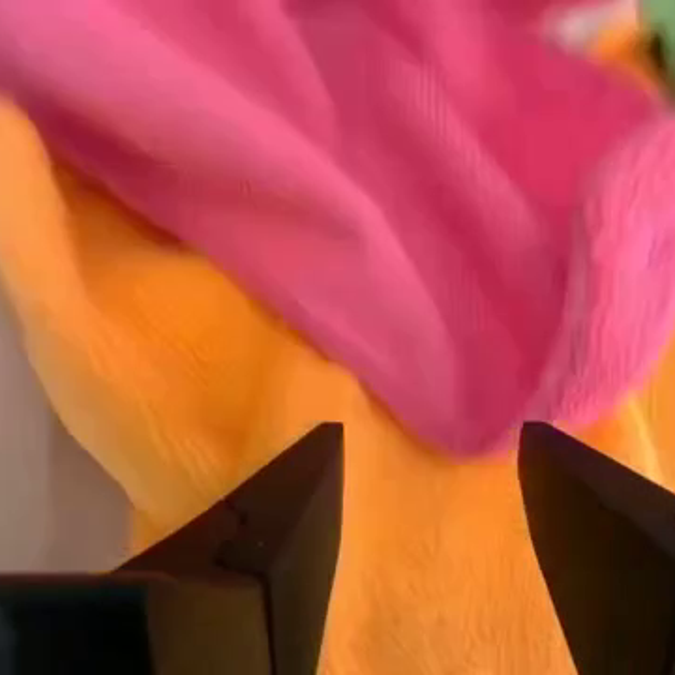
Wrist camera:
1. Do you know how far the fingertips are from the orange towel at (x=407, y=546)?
3.0 centimetres
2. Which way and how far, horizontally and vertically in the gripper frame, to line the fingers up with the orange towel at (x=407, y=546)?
left: 0.5 centimetres and down: 2.8 centimetres
